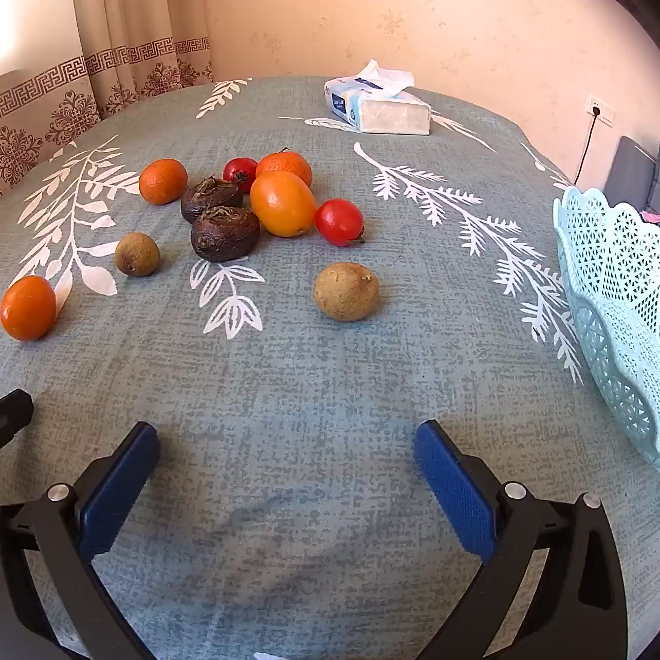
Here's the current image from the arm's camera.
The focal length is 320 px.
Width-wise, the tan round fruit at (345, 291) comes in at 0.028 meters.
